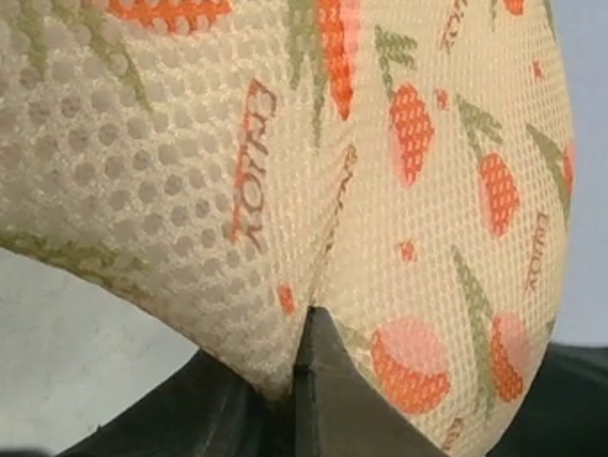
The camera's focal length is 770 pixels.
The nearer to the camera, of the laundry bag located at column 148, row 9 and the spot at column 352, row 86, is the laundry bag located at column 148, row 9.
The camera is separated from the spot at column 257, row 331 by 10.4 cm.
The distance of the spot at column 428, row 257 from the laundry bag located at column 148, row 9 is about 10.3 cm.
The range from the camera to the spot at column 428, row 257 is 17.3 cm.
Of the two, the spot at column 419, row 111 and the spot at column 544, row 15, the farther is the spot at column 544, row 15.
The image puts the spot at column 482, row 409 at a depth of 20.0 cm.
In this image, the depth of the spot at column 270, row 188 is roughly 10.2 cm.
